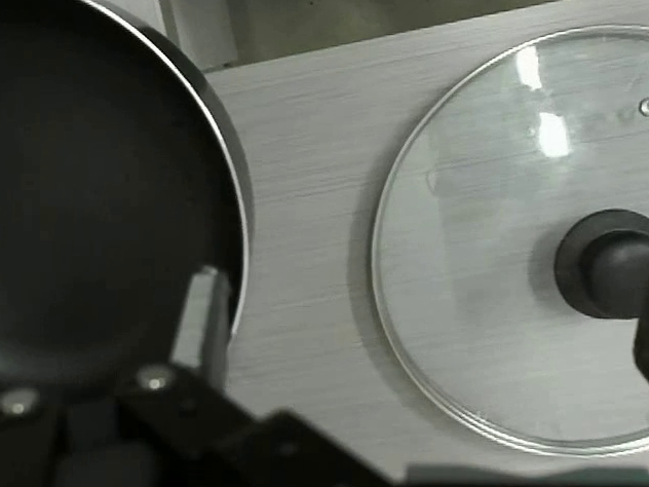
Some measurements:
The range from the camera to the surface at (74, 207) is 43.3 centimetres.
From the lens, the surface at (332, 233) is about 44.9 centimetres away.
Seen from the camera, the surface at (436, 405) lies at a depth of 46.9 centimetres.
From the surface at (559, 336) to the surface at (117, 454) it is 38.9 centimetres.
In camera coordinates, the surface at (117, 454) has a depth of 11.0 centimetres.
